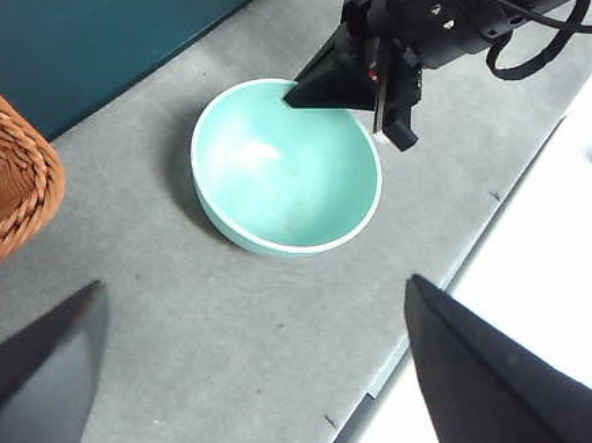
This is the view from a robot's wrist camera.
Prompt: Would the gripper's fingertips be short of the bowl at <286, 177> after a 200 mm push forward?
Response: yes

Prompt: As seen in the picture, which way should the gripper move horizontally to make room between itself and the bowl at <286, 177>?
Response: left

